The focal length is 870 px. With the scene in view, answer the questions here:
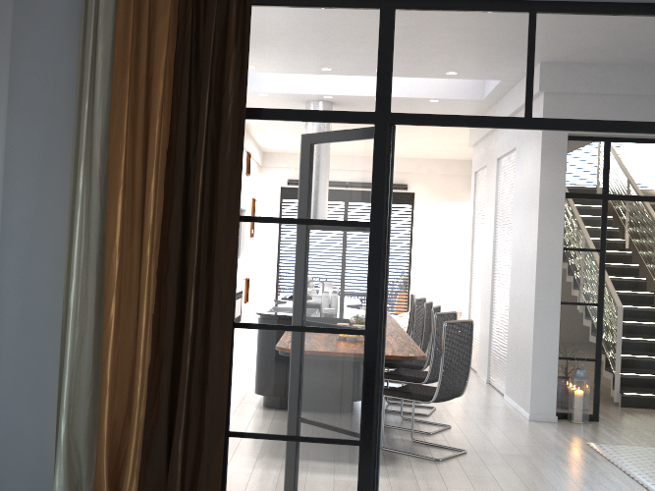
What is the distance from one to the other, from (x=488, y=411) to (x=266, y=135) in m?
5.29

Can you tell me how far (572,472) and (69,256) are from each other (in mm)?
4093

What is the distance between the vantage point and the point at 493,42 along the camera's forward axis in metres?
4.18

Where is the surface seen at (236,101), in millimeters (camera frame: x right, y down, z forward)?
(-406, -639, 3840)

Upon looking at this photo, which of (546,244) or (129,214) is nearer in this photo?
(129,214)

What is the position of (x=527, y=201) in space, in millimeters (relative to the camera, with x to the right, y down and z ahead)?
(1981, -436, 8825)

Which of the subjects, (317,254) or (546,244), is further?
(546,244)

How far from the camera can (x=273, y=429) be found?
13.7 ft

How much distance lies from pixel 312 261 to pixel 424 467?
2.60 metres

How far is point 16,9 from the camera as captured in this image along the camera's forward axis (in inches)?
157

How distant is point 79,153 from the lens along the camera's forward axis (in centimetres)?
388

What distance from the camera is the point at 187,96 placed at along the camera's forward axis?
3869 mm

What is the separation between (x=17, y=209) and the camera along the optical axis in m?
3.97

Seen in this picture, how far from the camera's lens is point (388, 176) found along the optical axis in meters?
4.16

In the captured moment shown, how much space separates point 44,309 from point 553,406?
5.65m

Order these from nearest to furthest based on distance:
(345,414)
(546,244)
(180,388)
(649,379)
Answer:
(180,388) → (345,414) → (546,244) → (649,379)

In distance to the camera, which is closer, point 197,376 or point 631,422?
point 197,376

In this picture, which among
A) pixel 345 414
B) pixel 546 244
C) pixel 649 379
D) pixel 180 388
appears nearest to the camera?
pixel 180 388

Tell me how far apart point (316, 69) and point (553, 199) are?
185 inches

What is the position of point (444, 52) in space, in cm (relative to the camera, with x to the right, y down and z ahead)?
(55, -92, 418)

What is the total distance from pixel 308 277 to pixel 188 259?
614 millimetres

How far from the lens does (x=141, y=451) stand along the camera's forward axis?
386 cm

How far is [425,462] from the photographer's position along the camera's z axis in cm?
636
